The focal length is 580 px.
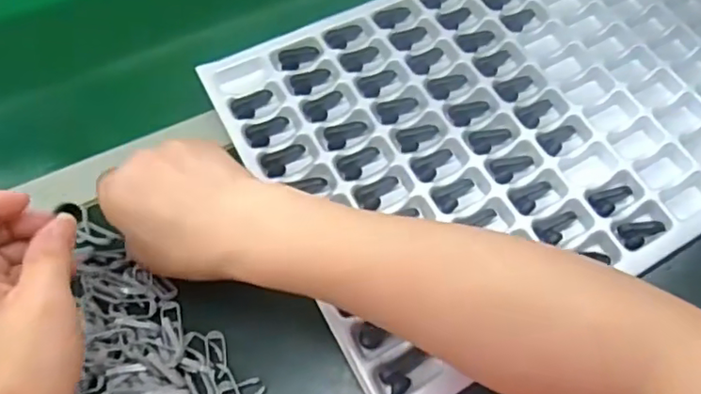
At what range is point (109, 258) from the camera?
446 mm

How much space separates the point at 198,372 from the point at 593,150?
339 mm

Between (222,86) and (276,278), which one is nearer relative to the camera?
(276,278)

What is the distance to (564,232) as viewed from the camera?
1.400ft

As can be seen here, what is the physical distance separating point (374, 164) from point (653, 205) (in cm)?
22.0

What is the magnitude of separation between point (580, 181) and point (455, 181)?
3.84 inches

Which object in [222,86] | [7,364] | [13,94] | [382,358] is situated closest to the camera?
[7,364]

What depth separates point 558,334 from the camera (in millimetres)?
296

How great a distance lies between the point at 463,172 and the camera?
1.484ft

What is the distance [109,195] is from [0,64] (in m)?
0.629

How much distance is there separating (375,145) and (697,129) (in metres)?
0.269

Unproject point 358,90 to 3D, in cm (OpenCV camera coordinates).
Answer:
(0.8, -9.1, 48.8)

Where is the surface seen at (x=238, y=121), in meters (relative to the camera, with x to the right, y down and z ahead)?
(-0.088, -0.062, 0.475)

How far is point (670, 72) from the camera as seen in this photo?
18.90 inches

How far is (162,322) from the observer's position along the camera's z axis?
1.377ft

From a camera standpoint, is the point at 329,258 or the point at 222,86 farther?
the point at 222,86

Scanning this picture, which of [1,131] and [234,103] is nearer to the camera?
[234,103]

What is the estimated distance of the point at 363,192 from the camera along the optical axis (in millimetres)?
447

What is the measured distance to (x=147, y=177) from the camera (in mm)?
367

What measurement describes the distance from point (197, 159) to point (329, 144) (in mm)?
129

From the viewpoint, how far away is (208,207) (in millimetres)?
359

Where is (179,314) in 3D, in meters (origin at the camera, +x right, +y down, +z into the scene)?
(-0.116, 0.079, 0.424)

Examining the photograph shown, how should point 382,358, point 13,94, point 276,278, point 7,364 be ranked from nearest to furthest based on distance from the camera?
1. point 7,364
2. point 276,278
3. point 382,358
4. point 13,94
